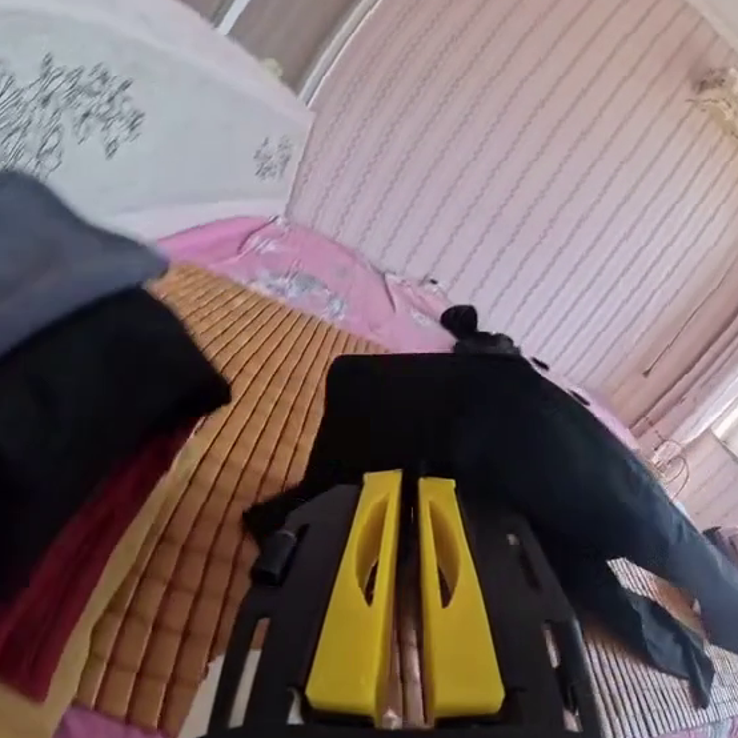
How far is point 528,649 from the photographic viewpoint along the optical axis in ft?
0.174

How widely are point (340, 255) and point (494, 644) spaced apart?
5.594 ft

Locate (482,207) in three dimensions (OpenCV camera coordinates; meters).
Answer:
(0.536, -0.837, 1.793)

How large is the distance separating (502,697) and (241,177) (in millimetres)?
1425

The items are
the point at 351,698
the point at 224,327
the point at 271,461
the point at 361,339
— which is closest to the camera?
the point at 351,698

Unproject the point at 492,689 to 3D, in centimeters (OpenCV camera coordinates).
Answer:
(2.1, 5.5, 4.6)

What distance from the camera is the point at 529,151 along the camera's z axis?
1.646 m

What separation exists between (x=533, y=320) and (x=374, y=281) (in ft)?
3.288

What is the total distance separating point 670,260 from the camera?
1.733 m

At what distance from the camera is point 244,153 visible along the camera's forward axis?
1.126 metres

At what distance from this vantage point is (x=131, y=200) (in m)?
0.685

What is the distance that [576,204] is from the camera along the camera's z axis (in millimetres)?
1717

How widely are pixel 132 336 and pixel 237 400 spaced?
0.312 m

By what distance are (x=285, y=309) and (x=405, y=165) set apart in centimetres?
129.6

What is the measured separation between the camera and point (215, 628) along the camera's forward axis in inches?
9.03

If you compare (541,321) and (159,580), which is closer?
(159,580)

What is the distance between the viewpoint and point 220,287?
79.6cm

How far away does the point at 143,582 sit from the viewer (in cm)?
23.6

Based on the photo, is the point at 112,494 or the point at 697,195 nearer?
the point at 112,494

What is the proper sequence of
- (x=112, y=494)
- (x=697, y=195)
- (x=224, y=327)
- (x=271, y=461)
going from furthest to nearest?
(x=697, y=195)
(x=224, y=327)
(x=271, y=461)
(x=112, y=494)

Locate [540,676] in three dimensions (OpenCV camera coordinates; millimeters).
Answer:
(31, 54, 47)

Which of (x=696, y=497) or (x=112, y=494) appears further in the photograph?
(x=696, y=497)

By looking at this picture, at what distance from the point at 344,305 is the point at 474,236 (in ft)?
3.628
